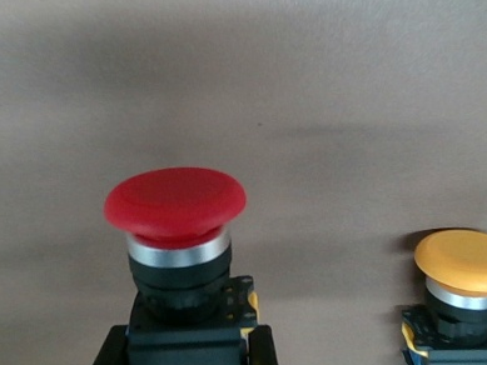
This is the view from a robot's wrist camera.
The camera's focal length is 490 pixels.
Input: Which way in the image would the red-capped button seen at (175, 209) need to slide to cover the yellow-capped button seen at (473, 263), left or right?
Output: right
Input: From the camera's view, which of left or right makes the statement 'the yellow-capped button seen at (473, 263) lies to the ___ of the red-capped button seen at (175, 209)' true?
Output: right
